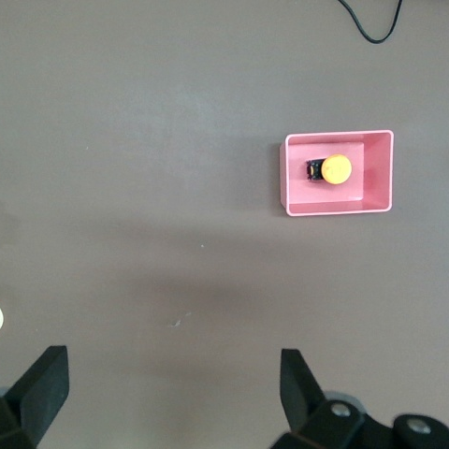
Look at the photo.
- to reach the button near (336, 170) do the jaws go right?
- Yep.
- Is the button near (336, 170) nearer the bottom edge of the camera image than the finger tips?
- Nope.
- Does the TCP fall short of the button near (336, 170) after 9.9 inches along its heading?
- Yep.
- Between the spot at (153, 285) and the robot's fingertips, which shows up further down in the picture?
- The robot's fingertips.
